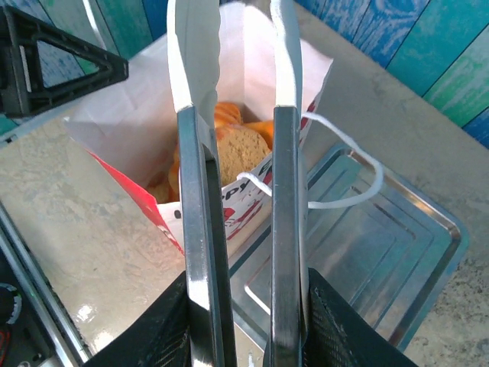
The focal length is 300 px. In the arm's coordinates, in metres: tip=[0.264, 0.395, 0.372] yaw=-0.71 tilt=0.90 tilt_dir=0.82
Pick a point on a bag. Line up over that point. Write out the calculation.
Bag: pixel (124, 122)
Where the gripper would land: (238, 306)
Offset right in the image ≈ -0.115 m
Offset up in the image ≈ 0.163 m
Image right, in the arm's axes = (cos(yaw), sin(yaw)) = (cos(-0.71), sin(-0.71)) = (0.758, -0.652)
Image up, in the arm's axes = (-sin(yaw), cos(yaw)) = (0.652, 0.758)
Move = offset right × image right + offset up × image up = -0.115 × (0.758, -0.652) + 0.163 × (0.652, 0.758) = (0.019, 0.199) m
Goal = tip + move = (0.264, 0.395) + (0.019, 0.199) = (0.283, 0.594) m
Length of the move = √(0.019² + 0.199²) = 0.200 m
Lined up already (within 0.02 m)? 0.200 ≥ 0.02, so no
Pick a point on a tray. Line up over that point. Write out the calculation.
Tray: pixel (387, 251)
Where the gripper would land: (238, 306)
Offset right in the image ≈ 0.232 m
Offset up in the image ≈ 0.077 m
Image right, in the arm's axes = (cos(yaw), sin(yaw)) = (cos(-0.71), sin(-0.71)) = (0.758, -0.652)
Image up, in the arm's axes = (-sin(yaw), cos(yaw)) = (0.652, 0.758)
Move = offset right × image right + offset up × image up = 0.232 × (0.758, -0.652) + 0.077 × (0.652, 0.758) = (0.226, -0.093) m
Goal = tip + move = (0.264, 0.395) + (0.226, -0.093) = (0.490, 0.302) m
Length of the move = √(0.226² + (-0.093)²) = 0.244 m
Lined up already (within 0.02 m)? 0.244 ≥ 0.02, so no
